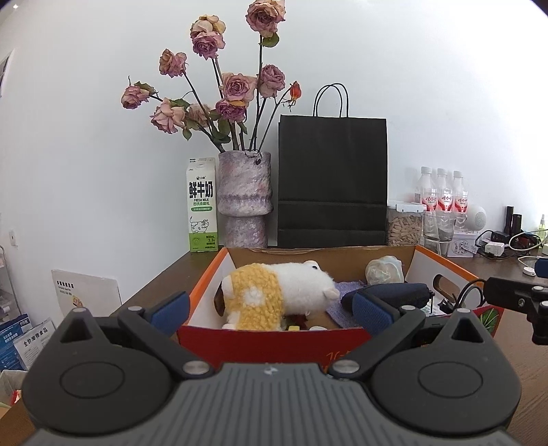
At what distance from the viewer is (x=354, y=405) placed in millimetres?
44

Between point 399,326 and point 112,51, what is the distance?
106.1cm

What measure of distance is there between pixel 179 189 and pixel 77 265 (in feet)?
1.855

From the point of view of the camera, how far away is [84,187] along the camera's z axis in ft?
2.374

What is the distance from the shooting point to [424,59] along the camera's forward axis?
0.558 metres

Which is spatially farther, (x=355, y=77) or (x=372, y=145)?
(x=355, y=77)

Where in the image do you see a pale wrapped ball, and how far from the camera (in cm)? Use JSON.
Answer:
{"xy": [384, 271], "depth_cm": 34.1}

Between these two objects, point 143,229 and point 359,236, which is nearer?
point 359,236

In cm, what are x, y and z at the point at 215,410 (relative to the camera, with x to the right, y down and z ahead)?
(-1.2, 3.8, 4.3)

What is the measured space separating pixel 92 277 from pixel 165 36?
89.2 centimetres

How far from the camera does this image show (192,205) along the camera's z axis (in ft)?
1.972

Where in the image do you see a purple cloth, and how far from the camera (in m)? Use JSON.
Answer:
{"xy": [339, 313], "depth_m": 0.315}

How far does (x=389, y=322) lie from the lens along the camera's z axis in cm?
9.3

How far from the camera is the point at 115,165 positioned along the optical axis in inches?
27.57

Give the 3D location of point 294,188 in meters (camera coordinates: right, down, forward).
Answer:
(0.050, -0.091, 0.569)

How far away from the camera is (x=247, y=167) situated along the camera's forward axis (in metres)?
0.554

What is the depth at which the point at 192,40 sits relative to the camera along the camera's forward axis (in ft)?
1.206

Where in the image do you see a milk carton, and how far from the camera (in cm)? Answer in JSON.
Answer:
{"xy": [202, 206], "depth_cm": 60.6}

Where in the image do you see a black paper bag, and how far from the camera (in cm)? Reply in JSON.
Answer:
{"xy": [332, 182], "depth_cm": 56.0}

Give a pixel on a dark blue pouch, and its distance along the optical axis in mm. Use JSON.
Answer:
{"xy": [390, 296], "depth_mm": 222}

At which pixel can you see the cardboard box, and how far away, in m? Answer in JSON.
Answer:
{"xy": [206, 292], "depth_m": 0.255}

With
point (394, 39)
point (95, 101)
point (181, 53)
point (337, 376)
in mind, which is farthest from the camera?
point (95, 101)

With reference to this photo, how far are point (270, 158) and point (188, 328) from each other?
1.605ft
